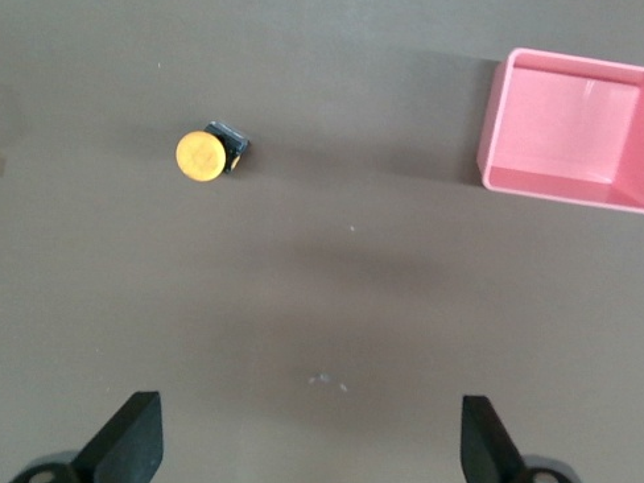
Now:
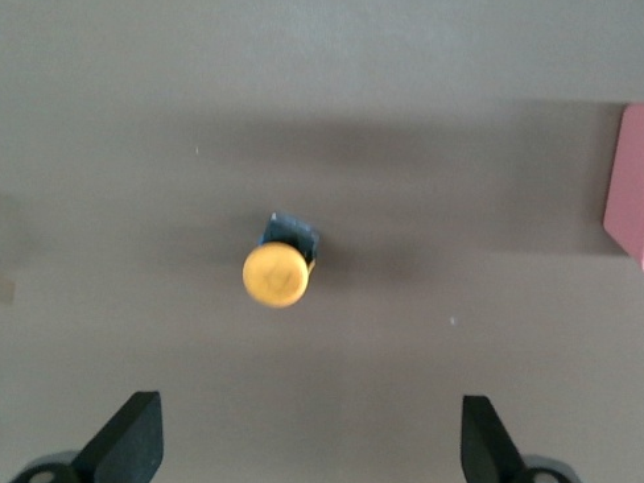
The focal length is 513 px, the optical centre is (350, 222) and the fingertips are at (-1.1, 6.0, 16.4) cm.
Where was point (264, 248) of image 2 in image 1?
[194, 133]
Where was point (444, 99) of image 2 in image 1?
[354, 44]
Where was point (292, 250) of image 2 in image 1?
[217, 140]
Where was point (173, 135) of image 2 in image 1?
[141, 50]
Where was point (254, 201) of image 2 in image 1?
[199, 110]
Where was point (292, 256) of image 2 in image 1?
[214, 143]
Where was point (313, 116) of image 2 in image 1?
[251, 47]
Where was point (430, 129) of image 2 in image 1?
[343, 67]
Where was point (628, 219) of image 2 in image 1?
[484, 149]
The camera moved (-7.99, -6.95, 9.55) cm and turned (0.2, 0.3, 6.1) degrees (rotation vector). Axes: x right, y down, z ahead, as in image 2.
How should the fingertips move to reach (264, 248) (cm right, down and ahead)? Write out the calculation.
In image 1: (194, 133)
Lens distortion: small
Without the rotation = (194, 133) rotated by (-0.2, -0.3, -6.1) degrees = (183, 152)
Parallax in y = 152 - 248 = -96 px
Pixels from centre = 152 - 222 = -70 px
Depth = (focal length * move down - pixels from centre * move ahead) / parallax = (513 * (-6.95) - (-70) * 9.55) / (-96) = (-3565.35 - (-668.5)) / (-96) = -2896.85 / (-96) = 30.2 cm
Right of the camera = (x - centre x) * depth / focal length = (264 - 350) * 30.2 / 513 = -5.1 cm
Down from the camera = (y - centre y) * depth / focal length = (248 - 222) * 30.2 / 513 = 1.5 cm
From the fingertips = (right, down, depth) - fingertips = (-5.1, 1.5, 30.2) - (-1.1, 6.0, 16.4) = (-4.0, -4.5, 13.8) cm
If I closed now, would that point be between the fingertips? no
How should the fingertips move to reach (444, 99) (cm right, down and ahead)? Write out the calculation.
In image 1: (354, 44)
Lens distortion: small
Without the rotation = (354, 44) rotated by (-0.2, -0.3, -6.1) degrees = (332, 47)
Parallax in x = 332 - 444 = -112 px
Pixels from centre = 332 - 350 = -18 px
Depth = (focal length * move right - pixels from centre * move ahead) / parallax = (513 * (-7.99) - (-18) * 9.55) / (-112) = (-4098.87 - (-171.9)) / (-112) = -3926.97 / (-112) = 35.1 cm
Right of the camera = (x - centre x) * depth / focal length = (444 - 350) * 35.1 / 513 = 6.4 cm
Down from the camera = (y - centre y) * depth / focal length = (99 - 222) * 35.1 / 513 = -8.4 cm
From the fingertips = (right, down, depth) - fingertips = (6.4, -8.4, 35.1) - (-1.1, 6.0, 16.4) = (7.5, -14.4, 18.7) cm
If I closed now, would that point be between the fingertips? no
